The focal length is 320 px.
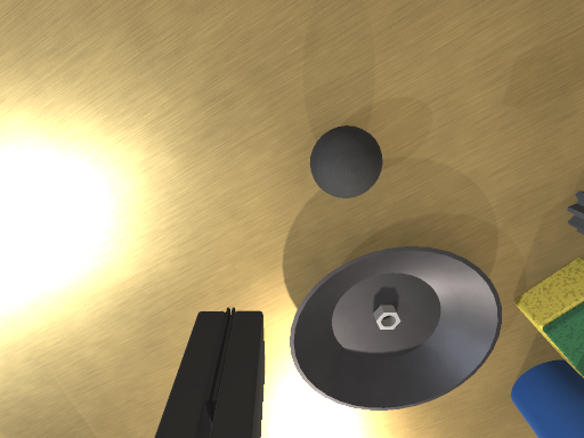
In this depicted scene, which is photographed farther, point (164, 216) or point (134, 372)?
point (134, 372)

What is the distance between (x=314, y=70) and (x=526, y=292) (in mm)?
223

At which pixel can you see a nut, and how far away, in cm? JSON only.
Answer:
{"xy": [389, 321], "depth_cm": 24.2}

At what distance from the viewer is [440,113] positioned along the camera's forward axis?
0.190 meters

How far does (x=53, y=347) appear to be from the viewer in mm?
253

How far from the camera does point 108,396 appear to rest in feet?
0.906

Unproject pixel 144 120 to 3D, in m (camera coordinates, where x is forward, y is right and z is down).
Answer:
(0.186, -0.086, -0.057)

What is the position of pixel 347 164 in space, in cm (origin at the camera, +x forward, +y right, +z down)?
(16.0, 2.8, -2.7)

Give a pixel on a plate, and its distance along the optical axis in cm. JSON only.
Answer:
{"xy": [405, 356], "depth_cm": 26.1}

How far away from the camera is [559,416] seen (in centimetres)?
24.3

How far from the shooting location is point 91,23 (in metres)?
0.166

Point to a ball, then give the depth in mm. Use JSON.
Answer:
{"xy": [346, 161], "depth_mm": 160}

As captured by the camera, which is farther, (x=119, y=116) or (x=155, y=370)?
(x=155, y=370)

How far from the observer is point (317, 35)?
0.563ft

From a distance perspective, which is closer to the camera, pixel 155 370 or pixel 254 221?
pixel 254 221

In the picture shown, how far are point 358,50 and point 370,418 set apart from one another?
0.304 meters

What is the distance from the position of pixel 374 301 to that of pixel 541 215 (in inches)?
5.02

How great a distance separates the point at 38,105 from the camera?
182 millimetres

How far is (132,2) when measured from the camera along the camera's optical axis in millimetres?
163

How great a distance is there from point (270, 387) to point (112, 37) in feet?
0.904
